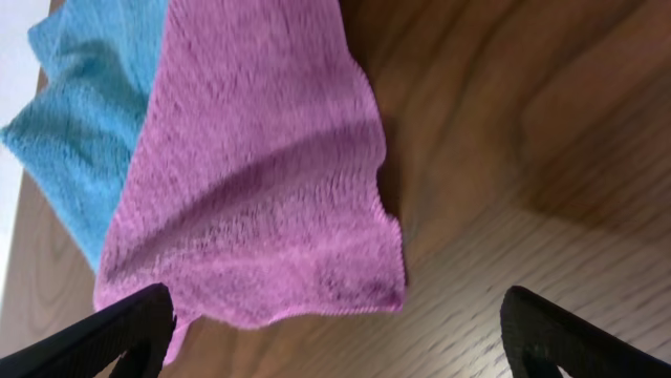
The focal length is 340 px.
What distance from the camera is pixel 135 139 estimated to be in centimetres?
19.5

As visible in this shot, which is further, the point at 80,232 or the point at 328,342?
the point at 80,232

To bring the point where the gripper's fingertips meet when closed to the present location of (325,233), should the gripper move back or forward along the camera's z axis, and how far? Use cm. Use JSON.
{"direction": "forward", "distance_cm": 6.1}

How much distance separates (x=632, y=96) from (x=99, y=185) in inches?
9.91

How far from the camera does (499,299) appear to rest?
0.415ft

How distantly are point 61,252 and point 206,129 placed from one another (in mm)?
310

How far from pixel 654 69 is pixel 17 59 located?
0.44 metres

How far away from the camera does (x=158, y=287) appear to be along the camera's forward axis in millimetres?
88

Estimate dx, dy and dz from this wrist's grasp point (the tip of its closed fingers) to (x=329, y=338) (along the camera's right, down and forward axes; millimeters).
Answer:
(-1, 43, 81)

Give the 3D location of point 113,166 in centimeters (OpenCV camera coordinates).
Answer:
(-12.9, -1.2, 19.9)

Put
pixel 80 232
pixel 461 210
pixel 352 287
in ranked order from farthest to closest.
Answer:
1. pixel 80 232
2. pixel 352 287
3. pixel 461 210

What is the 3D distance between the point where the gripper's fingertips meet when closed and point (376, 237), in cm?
5.8

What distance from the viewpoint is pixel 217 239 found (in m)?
0.17

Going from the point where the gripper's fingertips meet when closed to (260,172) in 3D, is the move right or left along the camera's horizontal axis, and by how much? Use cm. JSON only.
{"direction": "left", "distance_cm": 3.6}

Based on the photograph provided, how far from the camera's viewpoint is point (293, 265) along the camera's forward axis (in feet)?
0.56

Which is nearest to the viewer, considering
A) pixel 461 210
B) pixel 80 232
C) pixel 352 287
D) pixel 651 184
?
pixel 651 184

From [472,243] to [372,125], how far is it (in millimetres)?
60

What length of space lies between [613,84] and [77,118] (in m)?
0.26

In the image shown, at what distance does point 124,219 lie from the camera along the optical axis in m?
0.20

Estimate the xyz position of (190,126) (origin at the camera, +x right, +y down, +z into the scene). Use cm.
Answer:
(-7.5, -3.2, 17.9)

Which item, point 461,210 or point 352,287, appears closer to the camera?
point 461,210

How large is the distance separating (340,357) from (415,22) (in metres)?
0.16

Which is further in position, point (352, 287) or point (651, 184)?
point (352, 287)

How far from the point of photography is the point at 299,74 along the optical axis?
154mm

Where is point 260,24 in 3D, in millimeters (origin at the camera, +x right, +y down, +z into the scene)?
(-33, -75, 157)

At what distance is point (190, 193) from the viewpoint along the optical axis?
0.19 metres

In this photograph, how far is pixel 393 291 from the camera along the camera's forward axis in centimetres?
14.9
